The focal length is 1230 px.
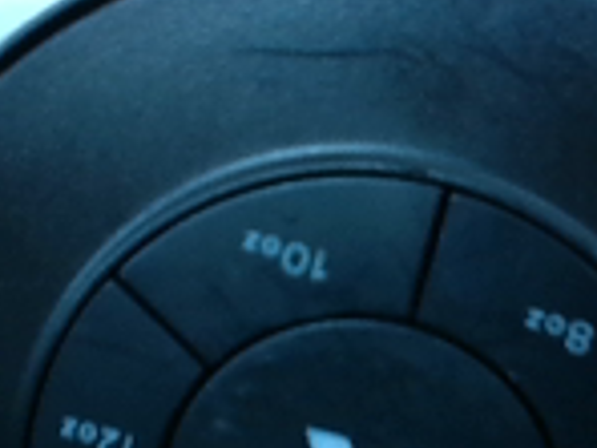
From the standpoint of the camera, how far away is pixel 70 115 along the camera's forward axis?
0.380 feet

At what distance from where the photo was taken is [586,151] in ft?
0.36

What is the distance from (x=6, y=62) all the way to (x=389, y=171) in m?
0.04

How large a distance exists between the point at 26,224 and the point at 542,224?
1.91 inches

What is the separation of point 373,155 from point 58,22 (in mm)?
31

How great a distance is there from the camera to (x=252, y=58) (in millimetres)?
113

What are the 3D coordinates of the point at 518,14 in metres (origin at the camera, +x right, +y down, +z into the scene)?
(0.019, -0.019, 0.109)

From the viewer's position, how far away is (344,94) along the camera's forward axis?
0.11 metres

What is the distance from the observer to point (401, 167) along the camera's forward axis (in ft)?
0.37

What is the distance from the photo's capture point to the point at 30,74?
0.379ft

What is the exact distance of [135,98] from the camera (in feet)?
0.38

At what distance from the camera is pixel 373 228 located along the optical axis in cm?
11.3

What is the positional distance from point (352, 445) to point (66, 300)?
3.1 centimetres

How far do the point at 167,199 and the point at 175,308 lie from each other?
0.01 meters

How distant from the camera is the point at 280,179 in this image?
4.50 inches

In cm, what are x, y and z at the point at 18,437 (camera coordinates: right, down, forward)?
(-2.8, 2.1, 12.1)

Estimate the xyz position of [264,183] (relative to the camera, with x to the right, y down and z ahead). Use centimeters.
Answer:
(-0.3, -0.4, 11.4)
